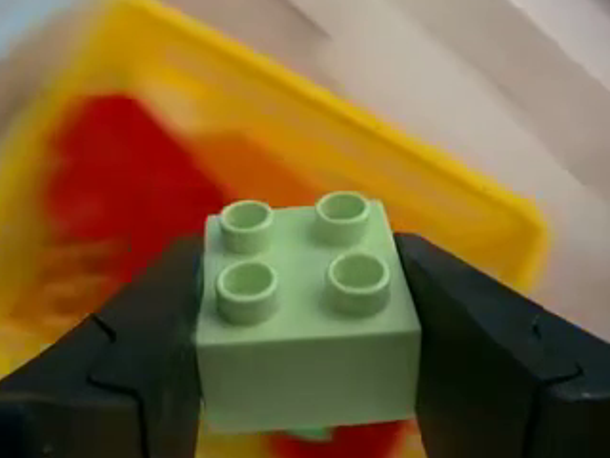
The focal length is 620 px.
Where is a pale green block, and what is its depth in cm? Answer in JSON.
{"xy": [311, 369], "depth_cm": 8.8}
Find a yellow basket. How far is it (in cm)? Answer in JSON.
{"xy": [212, 90], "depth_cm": 20.5}
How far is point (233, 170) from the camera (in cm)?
19.9
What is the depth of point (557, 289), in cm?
24.5
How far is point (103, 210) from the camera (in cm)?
17.6
